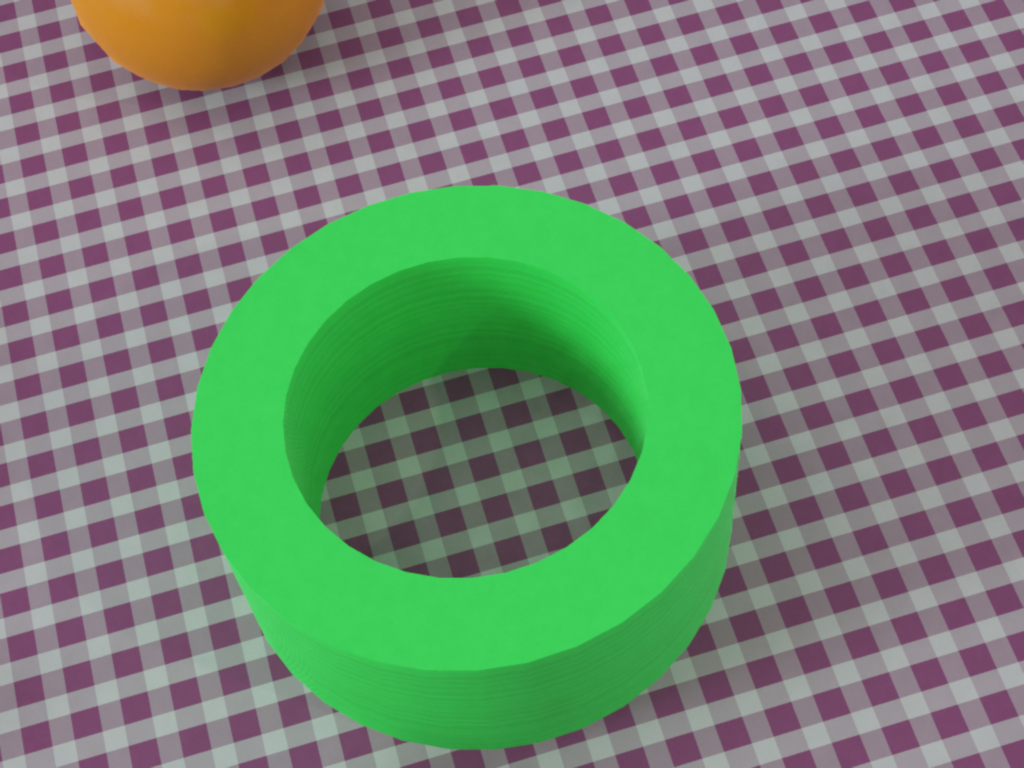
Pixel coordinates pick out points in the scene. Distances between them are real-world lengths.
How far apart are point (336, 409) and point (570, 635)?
94 millimetres

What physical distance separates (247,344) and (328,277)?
23 mm

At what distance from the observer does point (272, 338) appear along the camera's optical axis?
378mm

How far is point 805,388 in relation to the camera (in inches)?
16.49

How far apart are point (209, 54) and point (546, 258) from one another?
114mm

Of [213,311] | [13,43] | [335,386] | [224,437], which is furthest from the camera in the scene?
[13,43]

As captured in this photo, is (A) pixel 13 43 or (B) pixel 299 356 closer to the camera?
(B) pixel 299 356

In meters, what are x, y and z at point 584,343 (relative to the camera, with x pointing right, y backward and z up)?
(0.016, -0.399, 0.009)

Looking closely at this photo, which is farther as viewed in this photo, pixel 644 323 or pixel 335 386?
pixel 335 386

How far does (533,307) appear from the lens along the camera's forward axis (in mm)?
399

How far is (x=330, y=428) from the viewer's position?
1.338 ft

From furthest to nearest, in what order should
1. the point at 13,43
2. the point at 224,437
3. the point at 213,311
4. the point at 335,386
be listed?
the point at 13,43 > the point at 213,311 > the point at 335,386 > the point at 224,437

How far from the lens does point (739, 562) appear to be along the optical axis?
1.305ft

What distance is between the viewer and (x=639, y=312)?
0.376 metres

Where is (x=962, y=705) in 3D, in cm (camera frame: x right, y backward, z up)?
(9.6, -37.8, -6.9)

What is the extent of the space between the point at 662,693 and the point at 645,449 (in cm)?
5.9

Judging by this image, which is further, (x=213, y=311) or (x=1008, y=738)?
(x=213, y=311)

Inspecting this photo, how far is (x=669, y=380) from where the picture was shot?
36.7 centimetres

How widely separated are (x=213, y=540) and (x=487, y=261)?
0.303 ft

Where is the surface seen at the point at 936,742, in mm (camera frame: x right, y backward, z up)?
(90, -375, -76)

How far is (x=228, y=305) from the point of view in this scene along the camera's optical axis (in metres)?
0.441

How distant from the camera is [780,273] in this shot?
0.435m

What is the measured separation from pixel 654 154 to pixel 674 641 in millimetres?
139
